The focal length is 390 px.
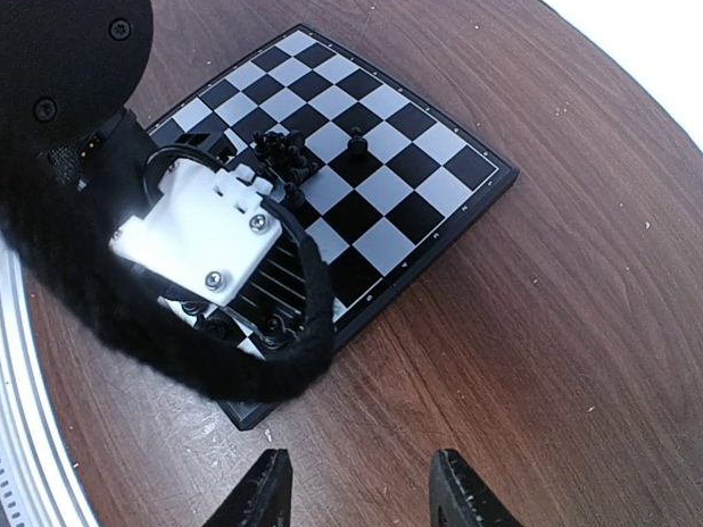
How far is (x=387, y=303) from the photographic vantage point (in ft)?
0.850

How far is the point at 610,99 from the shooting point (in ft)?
1.063

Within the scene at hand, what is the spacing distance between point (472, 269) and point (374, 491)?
0.563ft

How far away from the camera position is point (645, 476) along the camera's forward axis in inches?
8.16

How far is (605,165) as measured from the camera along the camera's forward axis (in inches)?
11.71

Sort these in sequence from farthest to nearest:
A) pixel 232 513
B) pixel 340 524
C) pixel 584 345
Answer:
pixel 584 345 > pixel 340 524 > pixel 232 513

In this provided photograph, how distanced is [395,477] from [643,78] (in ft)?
1.638

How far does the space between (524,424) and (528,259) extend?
0.401 feet

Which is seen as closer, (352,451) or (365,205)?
(352,451)

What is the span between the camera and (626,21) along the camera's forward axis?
1.040ft

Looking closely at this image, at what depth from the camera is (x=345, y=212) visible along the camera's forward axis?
278mm

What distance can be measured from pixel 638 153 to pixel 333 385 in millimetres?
357

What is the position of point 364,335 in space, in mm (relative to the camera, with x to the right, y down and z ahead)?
(9, 50, 264)

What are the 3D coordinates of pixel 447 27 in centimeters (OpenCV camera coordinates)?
(10.7, -26.3, 36.7)

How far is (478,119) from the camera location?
1.048ft

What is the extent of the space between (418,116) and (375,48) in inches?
4.68

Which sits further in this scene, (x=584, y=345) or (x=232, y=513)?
(x=584, y=345)

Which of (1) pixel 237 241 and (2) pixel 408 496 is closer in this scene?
(1) pixel 237 241

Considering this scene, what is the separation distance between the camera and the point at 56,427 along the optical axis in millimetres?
250

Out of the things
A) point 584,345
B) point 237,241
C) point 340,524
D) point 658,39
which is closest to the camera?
point 237,241

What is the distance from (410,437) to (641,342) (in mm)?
199

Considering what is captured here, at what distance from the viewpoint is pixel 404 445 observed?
0.237 m

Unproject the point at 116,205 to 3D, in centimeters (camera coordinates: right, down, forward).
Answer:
(-10.0, -2.5, 14.2)
